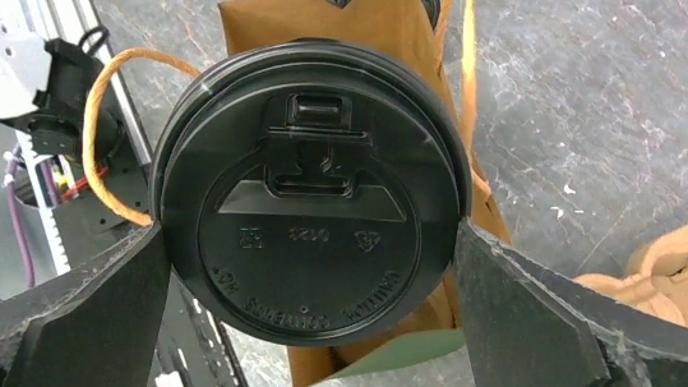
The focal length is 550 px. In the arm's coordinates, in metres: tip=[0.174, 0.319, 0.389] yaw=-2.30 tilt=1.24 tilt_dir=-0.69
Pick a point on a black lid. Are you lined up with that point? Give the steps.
Black lid: at (309, 190)
Spot straight below the gripper: (310, 235)
Offset right in the picture ≈ 0.000 m
Offset up in the picture ≈ 0.008 m
Picture right, in the arm's axes = (cos(yaw), sin(yaw)) = (cos(-2.30), sin(-2.30)) = (-0.666, -0.746)
Picture up, in the arm's axes = (-sin(yaw), cos(yaw)) = (0.746, -0.666)
Move = offset right * picture right + offset up * picture up = 0.000 * (-0.666, -0.746) + 0.008 * (0.746, -0.666) = (0.006, -0.005) m
New position = tip + move = (0.174, 0.319) + (0.006, -0.005) = (0.180, 0.314) m
Distance to move = sqrt(0.006^2 + (-0.005)^2) = 0.008 m
Lined up (within 0.02 m)? 0.008 < 0.02, so yes
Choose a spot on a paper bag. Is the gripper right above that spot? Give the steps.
Paper bag: at (381, 21)
Spot straight below the gripper: (310, 235)
Offset right in the picture ≈ 0.026 m
Offset up in the picture ≈ 0.180 m
Picture right, in the arm's axes = (cos(yaw), sin(yaw)) = (cos(-2.30), sin(-2.30)) = (-0.666, -0.746)
Picture up, in the arm's axes = (-sin(yaw), cos(yaw)) = (0.746, -0.666)
Move = offset right * picture right + offset up * picture up = 0.026 * (-0.666, -0.746) + 0.180 * (0.746, -0.666) = (0.117, -0.139) m
New position = tip + move = (0.174, 0.319) + (0.117, -0.139) = (0.291, 0.180) m
Distance to move = sqrt(0.117^2 + (-0.139)^2) = 0.182 m
Lined up (within 0.02 m)? 0.182 >= 0.02, so no
